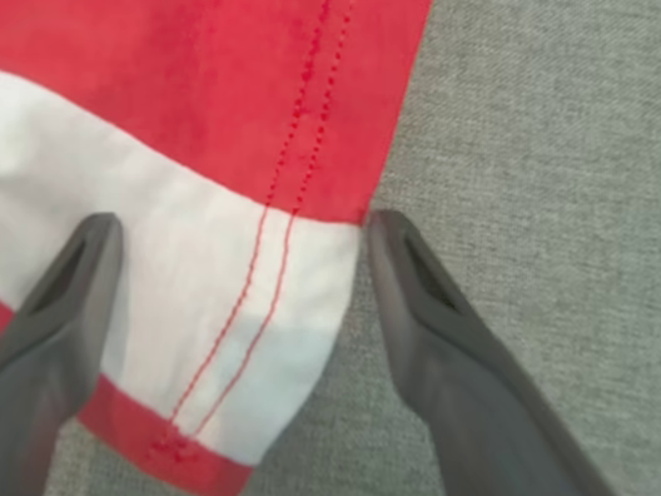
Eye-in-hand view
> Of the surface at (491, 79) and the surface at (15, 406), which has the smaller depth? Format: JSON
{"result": "surface at (15, 406)"}
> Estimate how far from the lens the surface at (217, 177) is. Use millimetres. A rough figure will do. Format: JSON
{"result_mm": 106}
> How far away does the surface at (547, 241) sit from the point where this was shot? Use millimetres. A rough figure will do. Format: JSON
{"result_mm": 139}
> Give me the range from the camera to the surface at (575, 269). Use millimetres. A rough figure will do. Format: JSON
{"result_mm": 139}
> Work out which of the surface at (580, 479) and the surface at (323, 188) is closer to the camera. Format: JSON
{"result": "surface at (580, 479)"}
